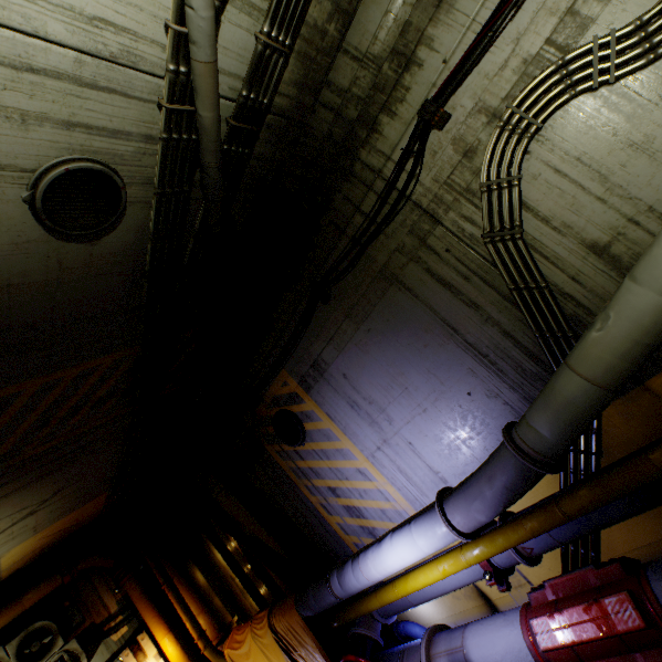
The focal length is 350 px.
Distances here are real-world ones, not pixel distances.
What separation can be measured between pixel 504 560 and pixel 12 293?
6.55m

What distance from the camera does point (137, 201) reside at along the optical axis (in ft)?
12.6

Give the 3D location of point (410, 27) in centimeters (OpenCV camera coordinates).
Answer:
(97, -369, 421)

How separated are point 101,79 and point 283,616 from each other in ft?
29.1

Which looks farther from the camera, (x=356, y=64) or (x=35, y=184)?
(x=356, y=64)

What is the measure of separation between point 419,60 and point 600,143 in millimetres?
2277

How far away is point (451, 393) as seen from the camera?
5.24 meters

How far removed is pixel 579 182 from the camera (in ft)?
12.4

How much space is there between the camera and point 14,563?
8295 mm

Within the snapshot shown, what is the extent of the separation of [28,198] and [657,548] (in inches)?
302

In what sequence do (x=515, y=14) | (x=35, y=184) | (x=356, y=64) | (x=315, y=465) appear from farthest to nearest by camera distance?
1. (x=315, y=465)
2. (x=356, y=64)
3. (x=515, y=14)
4. (x=35, y=184)

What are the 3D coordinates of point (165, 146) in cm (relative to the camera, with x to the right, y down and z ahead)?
(-163, -182, 344)

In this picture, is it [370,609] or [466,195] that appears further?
[370,609]

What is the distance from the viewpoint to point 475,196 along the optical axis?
171 inches

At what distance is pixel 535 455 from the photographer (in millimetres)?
3625

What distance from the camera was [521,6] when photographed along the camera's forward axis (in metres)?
3.59

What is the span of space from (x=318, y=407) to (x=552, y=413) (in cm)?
413

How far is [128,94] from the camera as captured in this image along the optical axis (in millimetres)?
3019

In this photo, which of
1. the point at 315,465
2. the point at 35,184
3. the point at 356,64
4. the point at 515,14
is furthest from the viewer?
the point at 315,465

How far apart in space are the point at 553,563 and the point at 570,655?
4.26ft

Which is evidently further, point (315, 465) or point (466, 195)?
point (315, 465)

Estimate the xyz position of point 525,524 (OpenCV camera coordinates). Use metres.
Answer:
(2.19, 2.18, 4.06)

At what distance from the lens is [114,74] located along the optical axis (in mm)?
2840
